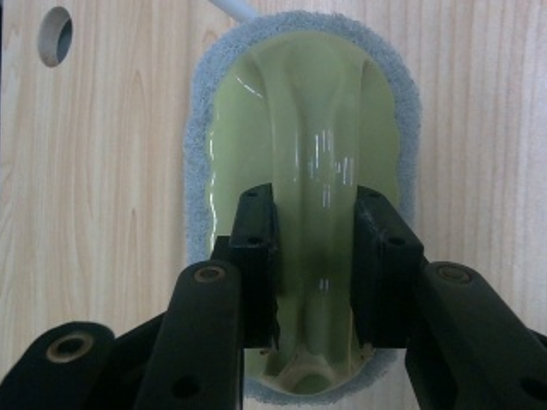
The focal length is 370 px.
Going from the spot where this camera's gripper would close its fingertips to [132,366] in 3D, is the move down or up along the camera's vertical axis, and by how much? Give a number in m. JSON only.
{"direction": "down", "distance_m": 0.021}

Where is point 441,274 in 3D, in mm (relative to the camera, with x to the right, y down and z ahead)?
(33, 14, 72)

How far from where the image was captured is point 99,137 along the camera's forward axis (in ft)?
0.92

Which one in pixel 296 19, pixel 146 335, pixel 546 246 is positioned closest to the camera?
pixel 146 335

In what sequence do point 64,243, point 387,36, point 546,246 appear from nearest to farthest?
point 546,246 → point 387,36 → point 64,243

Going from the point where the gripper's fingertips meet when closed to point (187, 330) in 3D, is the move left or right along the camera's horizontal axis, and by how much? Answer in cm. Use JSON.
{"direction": "left", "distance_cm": 2.4}

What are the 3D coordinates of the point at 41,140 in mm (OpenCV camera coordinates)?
(-199, -55, 318)

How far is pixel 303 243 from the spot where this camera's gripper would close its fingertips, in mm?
20

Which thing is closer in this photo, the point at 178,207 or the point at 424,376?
the point at 424,376

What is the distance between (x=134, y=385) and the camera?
6.2cm

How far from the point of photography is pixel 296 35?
0.326 ft

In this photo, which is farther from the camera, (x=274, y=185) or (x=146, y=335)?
(x=274, y=185)

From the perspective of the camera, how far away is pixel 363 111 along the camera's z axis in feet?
0.34

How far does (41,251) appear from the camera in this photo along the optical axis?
319 millimetres

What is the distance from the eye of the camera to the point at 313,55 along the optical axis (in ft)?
0.32

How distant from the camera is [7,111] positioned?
34.5 centimetres

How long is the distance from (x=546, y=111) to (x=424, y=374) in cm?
13.3

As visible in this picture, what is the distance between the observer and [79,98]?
292mm

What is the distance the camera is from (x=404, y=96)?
4.89 inches

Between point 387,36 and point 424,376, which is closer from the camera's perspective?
point 424,376

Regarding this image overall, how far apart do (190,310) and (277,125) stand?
0.171 ft

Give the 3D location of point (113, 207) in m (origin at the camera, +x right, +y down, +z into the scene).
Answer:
(-0.117, 0.002, 0.273)

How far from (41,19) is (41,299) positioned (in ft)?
0.79

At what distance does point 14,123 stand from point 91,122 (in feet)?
0.37

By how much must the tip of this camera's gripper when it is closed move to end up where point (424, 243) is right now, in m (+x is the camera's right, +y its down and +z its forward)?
(0.060, 0.010, 0.057)

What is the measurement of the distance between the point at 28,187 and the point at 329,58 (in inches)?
12.96

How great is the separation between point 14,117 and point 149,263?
8.36 inches
